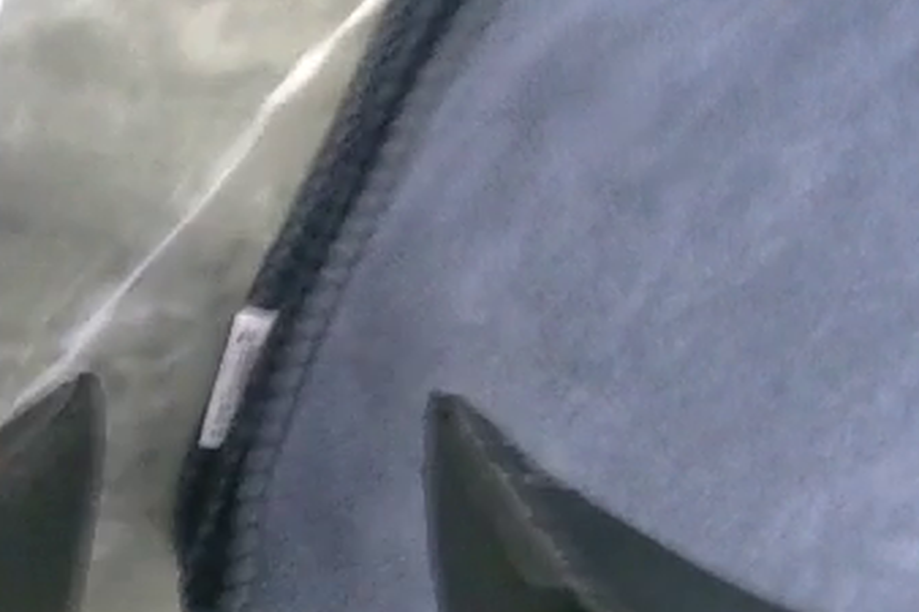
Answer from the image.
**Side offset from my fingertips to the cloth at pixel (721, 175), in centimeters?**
8.6 right

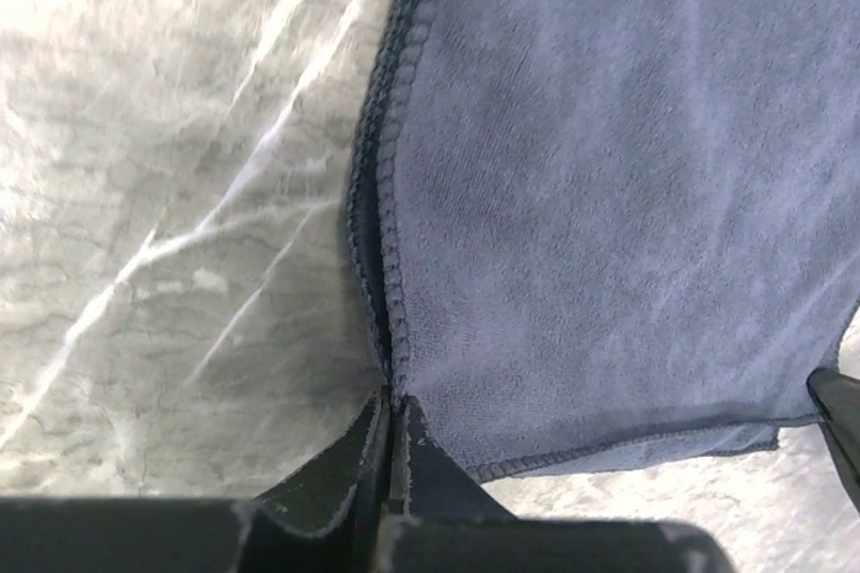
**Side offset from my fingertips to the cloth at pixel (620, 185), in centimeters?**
7.1 right

